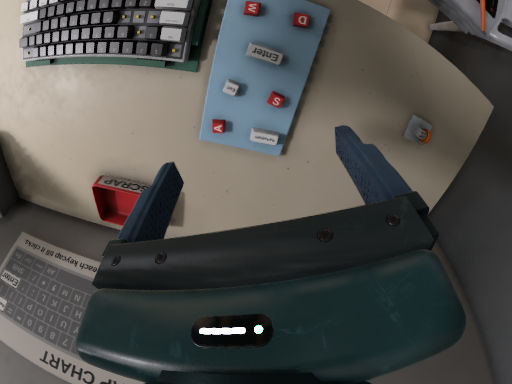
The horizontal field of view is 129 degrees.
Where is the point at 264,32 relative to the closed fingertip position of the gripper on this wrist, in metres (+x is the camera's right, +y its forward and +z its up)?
(0.011, 0.062, 0.155)

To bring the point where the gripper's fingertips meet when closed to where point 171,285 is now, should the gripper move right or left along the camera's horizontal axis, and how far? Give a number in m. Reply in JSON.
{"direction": "left", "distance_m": 0.022}

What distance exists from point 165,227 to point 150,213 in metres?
0.016

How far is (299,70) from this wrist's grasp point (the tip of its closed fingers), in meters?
0.159

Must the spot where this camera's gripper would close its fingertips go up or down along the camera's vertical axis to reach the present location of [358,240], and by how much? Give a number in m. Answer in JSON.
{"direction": "down", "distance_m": 0.037}

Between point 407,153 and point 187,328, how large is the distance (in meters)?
0.394

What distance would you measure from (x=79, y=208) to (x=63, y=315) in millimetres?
232

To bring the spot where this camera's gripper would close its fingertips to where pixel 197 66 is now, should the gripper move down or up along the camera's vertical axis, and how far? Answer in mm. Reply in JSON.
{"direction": "up", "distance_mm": 127}

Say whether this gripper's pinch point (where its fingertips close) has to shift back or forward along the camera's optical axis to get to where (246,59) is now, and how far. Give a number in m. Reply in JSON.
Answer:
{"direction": "forward", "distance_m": 0.083}

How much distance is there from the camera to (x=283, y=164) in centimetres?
33.4

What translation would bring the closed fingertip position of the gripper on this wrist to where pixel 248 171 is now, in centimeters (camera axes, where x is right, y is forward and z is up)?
(-1.0, 19.0, 0.6)

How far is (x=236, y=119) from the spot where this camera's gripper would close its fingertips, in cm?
14.9

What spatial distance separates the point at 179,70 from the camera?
0.803 ft

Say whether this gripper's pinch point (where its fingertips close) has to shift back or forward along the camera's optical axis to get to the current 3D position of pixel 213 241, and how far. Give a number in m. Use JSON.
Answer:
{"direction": "back", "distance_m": 0.084}

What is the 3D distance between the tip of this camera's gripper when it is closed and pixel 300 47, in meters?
0.169

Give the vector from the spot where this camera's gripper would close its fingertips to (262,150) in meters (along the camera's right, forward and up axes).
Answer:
(0.010, 0.159, 0.033)

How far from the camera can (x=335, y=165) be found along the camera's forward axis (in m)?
0.334

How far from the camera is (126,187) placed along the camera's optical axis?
1.082ft

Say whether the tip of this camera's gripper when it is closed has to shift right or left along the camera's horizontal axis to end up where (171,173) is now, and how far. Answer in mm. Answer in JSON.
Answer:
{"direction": "left", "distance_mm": 55}

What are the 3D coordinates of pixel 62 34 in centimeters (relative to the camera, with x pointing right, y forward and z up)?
(-24.8, 16.4, 20.2)
